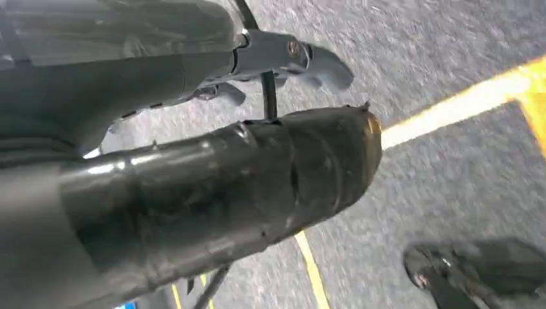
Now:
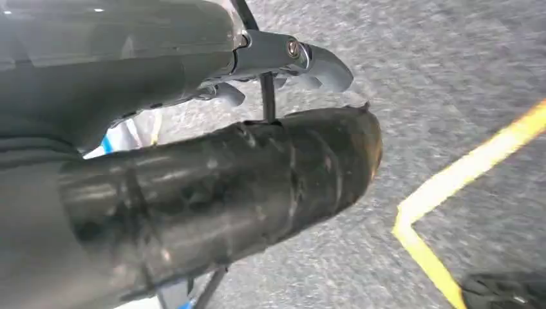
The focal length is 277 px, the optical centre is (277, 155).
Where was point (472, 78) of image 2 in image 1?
[431, 67]
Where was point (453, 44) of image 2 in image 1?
[412, 36]
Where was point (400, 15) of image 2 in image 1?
[365, 12]
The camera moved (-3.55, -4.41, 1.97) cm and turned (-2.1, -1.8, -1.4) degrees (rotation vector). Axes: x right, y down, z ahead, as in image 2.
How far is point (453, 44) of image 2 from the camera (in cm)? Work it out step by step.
Match in image 1: (412, 36)
Lens distortion: small
With the camera's turn undone = (412, 36) rotated by (2.1, 1.8, 1.4) degrees = (428, 25)
Shift in x = 428 - 453 = -25 px
Pixels from centre = 428 - 277 = 151 px
Depth = (focal length * move right - pixels from centre * move ahead) / shift = (277 * (-3.55) - 151 * 1.97) / (-25) = (-983.35 - 297.47) / (-25) = -1280.82 / (-25) = 51.2 cm
